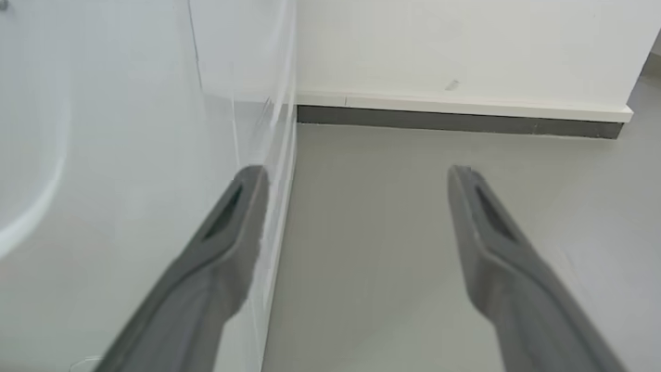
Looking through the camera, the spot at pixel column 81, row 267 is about 34.2 cm away.
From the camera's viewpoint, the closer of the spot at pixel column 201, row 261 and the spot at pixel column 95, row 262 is the spot at pixel column 201, row 261.
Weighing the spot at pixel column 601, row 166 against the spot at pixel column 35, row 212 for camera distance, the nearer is the spot at pixel column 35, row 212.
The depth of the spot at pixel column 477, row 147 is 91.5 cm.
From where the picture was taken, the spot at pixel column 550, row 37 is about 80.8 cm away.
